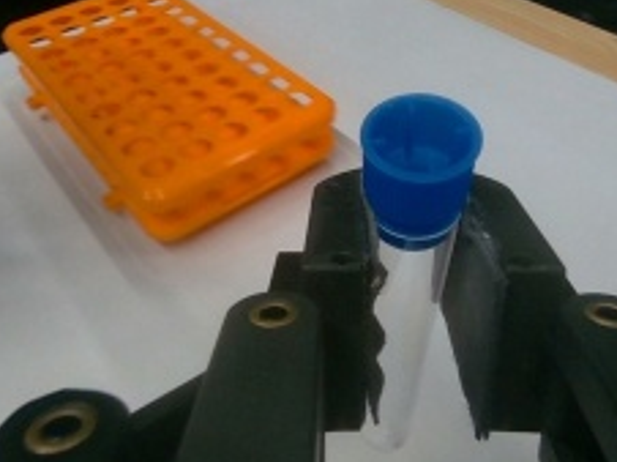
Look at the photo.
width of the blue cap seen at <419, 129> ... 1.2 centimeters
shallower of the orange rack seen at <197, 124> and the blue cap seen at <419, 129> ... the blue cap
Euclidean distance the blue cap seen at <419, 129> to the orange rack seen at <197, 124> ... 27.9 centimeters
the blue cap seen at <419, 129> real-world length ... 1.9 centimeters
